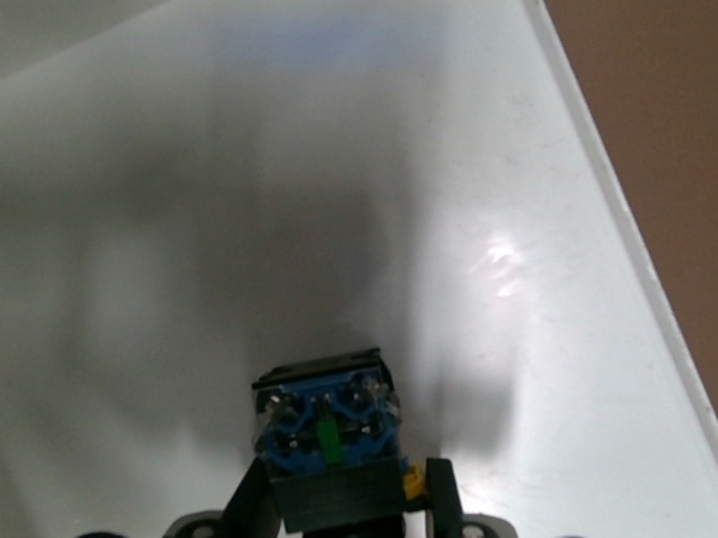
depth reading for the button at column 330, row 438 (mm): 138
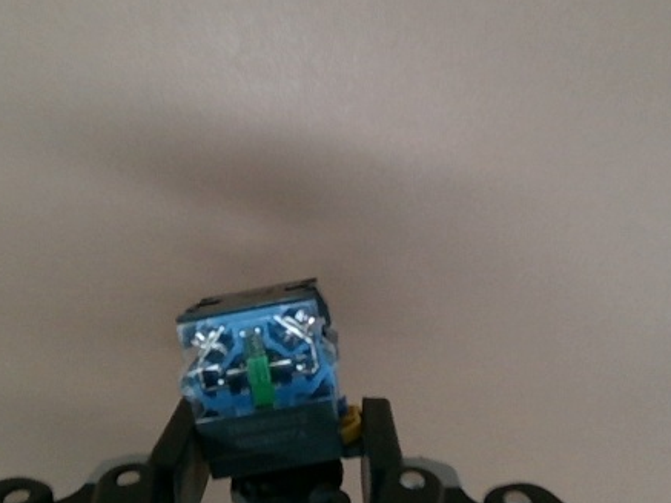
depth reading for the button at column 260, row 384 (mm): 142
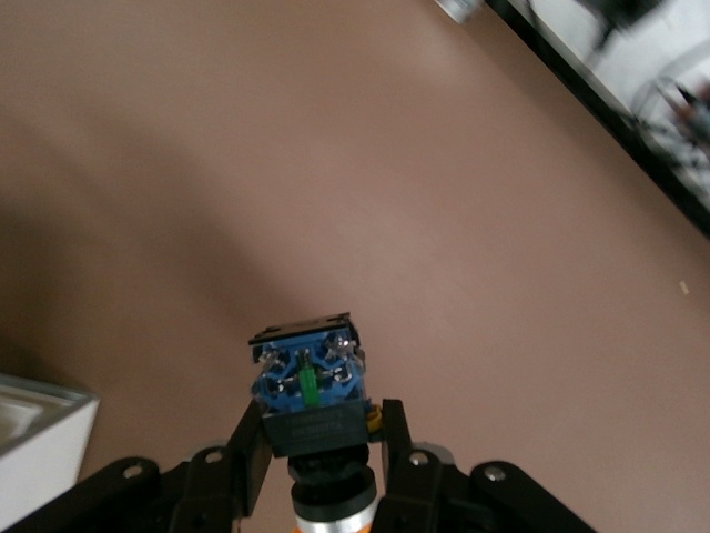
depth reading for the button at column 310, row 383 (mm): 138
